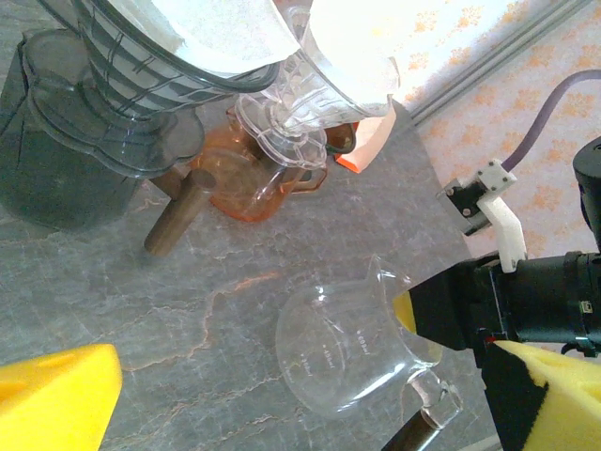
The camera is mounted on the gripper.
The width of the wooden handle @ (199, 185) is 1.8cm.
